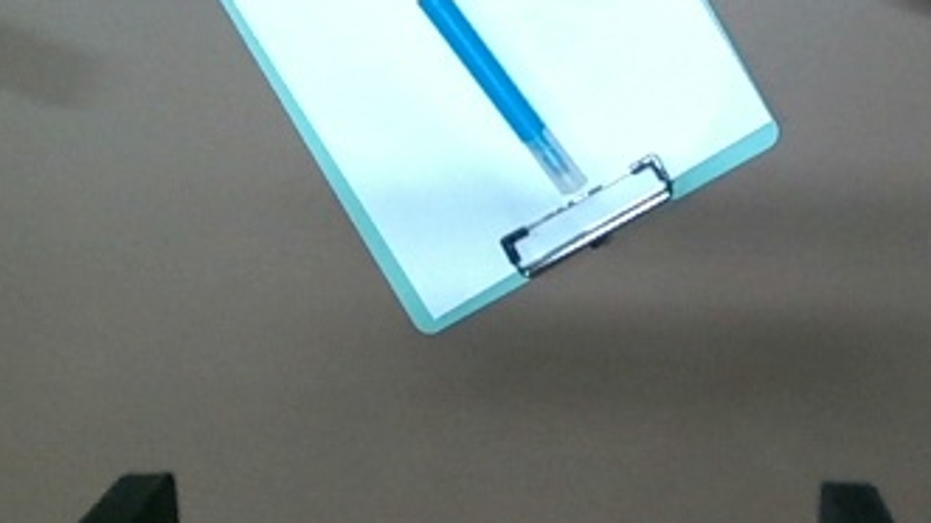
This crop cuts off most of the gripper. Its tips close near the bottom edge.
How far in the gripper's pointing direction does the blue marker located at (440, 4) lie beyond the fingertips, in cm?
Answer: Approx. 41 cm
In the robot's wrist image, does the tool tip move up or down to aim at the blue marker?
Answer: Up
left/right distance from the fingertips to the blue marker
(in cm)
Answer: Left 6 cm
